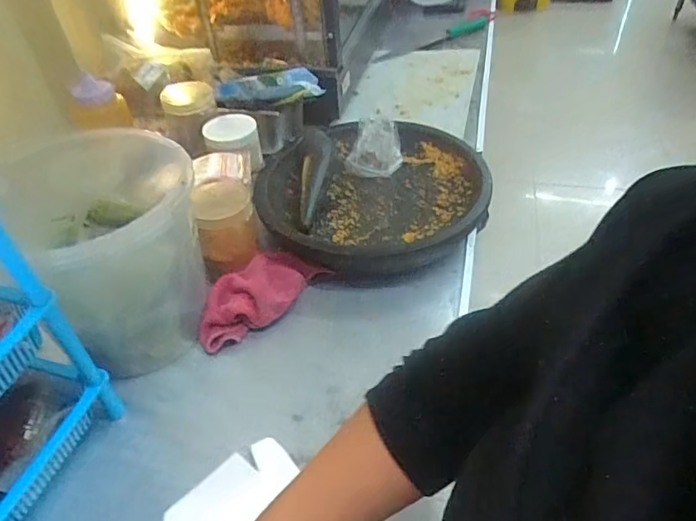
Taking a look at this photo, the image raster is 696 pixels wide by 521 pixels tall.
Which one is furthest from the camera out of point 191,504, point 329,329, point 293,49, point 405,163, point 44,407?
point 293,49

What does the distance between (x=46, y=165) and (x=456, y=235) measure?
0.63 m

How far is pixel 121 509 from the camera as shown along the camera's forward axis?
1.851ft

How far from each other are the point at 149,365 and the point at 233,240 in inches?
8.32

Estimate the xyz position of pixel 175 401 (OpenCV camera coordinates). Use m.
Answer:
(-0.211, 0.172, 0.644)

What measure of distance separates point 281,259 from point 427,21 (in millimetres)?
1102

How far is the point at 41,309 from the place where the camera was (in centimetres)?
50.8

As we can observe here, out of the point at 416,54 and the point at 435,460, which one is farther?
the point at 416,54

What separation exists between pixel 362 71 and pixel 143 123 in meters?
0.62

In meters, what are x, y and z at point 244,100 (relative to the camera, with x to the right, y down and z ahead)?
(-0.203, -0.314, 1.033)

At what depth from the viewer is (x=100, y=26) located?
103.1 cm

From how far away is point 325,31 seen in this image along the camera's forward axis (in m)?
1.28

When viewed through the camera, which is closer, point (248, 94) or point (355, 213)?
point (355, 213)

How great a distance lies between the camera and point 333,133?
97.0cm

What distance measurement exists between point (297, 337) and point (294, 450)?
0.17 metres

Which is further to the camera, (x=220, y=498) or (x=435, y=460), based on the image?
(x=220, y=498)

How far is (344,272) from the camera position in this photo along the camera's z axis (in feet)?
2.56

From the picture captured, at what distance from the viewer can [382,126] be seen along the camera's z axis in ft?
3.10

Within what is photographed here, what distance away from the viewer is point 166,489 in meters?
0.58

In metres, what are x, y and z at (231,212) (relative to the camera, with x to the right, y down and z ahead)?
(-0.164, -0.067, 0.741)

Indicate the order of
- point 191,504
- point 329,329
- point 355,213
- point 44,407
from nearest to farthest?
point 191,504, point 44,407, point 329,329, point 355,213

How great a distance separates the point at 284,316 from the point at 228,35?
31.53 inches

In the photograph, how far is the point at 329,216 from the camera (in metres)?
0.83
